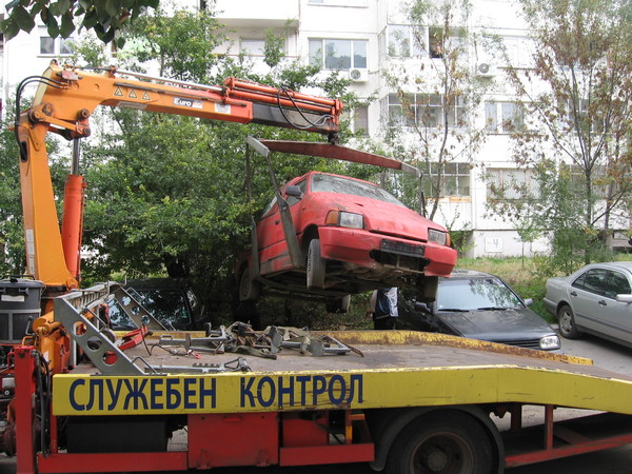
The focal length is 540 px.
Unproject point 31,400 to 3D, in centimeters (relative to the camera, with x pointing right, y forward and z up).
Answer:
(-191, 361, -110)

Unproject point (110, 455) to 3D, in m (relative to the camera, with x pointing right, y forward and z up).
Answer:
(-1.44, 3.76, -1.52)

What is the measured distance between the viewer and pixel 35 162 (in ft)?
15.6

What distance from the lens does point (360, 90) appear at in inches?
960

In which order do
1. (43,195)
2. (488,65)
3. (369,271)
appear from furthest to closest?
(488,65) → (369,271) → (43,195)

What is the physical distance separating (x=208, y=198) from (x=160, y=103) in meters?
3.18

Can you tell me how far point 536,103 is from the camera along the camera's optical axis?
46.1 feet

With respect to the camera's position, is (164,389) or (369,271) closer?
(164,389)

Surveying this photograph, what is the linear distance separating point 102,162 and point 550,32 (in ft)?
36.5

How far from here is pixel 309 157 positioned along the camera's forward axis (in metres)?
9.56

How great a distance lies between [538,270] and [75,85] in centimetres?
1213

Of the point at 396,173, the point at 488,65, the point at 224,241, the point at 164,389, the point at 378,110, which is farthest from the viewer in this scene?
the point at 378,110

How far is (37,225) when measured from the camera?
4.68 m

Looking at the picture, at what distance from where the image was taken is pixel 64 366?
4.14 m

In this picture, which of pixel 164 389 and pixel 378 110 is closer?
pixel 164 389

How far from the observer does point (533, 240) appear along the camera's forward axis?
13242 millimetres

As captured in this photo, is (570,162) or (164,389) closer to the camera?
(164,389)

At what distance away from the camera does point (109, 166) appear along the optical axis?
368 inches

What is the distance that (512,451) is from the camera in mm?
4500

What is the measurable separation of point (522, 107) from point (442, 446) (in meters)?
12.0

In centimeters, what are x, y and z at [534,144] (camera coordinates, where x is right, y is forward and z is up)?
(576, 1421, 243)

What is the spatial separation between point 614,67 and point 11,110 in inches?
548

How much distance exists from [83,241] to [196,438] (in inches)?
250
